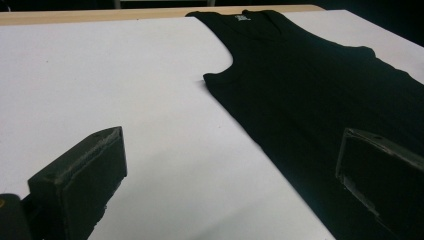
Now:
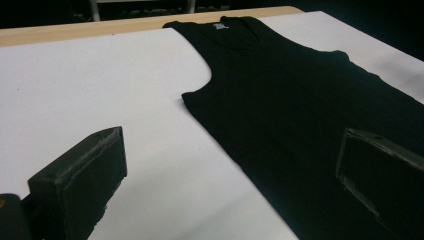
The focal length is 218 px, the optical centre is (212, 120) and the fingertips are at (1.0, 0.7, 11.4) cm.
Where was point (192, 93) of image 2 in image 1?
[214, 75]
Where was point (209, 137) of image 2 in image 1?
[229, 117]
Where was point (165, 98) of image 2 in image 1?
[186, 79]
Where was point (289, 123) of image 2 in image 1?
[312, 110]
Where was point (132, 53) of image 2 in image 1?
[155, 36]
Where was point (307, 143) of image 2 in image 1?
[330, 131]
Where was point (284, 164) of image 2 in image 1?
[306, 148]
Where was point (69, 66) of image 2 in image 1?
[94, 45]
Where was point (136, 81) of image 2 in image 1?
[158, 61]
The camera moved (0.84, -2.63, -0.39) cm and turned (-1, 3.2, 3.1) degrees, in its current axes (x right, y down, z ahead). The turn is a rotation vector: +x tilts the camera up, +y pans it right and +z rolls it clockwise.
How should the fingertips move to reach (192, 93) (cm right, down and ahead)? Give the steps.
Match in image 1: (214, 75)
Lens distortion: small
Corrected for the turn = (214, 75) rotated by (1, -3.2, -3.1) degrees = (199, 71)
Disparity in y = 71 − 93 = -22 px
Pixels from centre = 71 − 120 = -49 px
Depth = (focal length × move down − pixels from centre × move ahead) ÷ disparity = (218 × (-2.63) − (-49) × (-0.39)) ÷ (-22) = (-573.34 − 19.11) ÷ (-22) = -592.45 ÷ (-22) = 26.9 cm
Right of the camera = (x − centre x) × depth ÷ focal length = (192 − 212) × 26.9 ÷ 218 = -2.5 cm
Down from the camera = (y − centre y) × depth ÷ focal length = (93 − 120) × 26.9 ÷ 218 = -3.3 cm
Offset = (right, down, depth) − fingertips = (-2.5, -3.3, 26.9) − (1.0, 0.7, 11.4) = (-3.5, -4.0, 15.5) cm
Would closing now pinch that exact spot? no
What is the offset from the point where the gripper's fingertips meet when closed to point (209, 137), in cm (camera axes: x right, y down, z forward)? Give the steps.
Match in image 1: (229, 117)
Lens distortion: small
Corrected for the turn = (229, 117) rotated by (1, -3.2, -3.1) degrees = (217, 113)
Disparity in y = 113 − 137 = -24 px
Pixels from centre = 113 − 120 = -7 px
Depth = (focal length × move down − pixels from centre × move ahead) ÷ disparity = (218 × (-2.63) − (-7) × (-0.39)) ÷ (-24) = (-573.34 − 2.73) ÷ (-24) = -576.07 ÷ (-24) = 24.0 cm
Right of the camera = (x − centre x) × depth ÷ focal length = (209 − 212) × 24.0 ÷ 218 = -0.3 cm
Down from the camera = (y − centre y) × depth ÷ focal length = (137 − 120) × 24.0 ÷ 218 = 1.9 cm
Offset = (right, down, depth) − fingertips = (-0.3, 1.9, 24.0) − (1.0, 0.7, 11.4) = (-1.3, 1.2, 12.6) cm
Would closing now pinch that exact spot? no
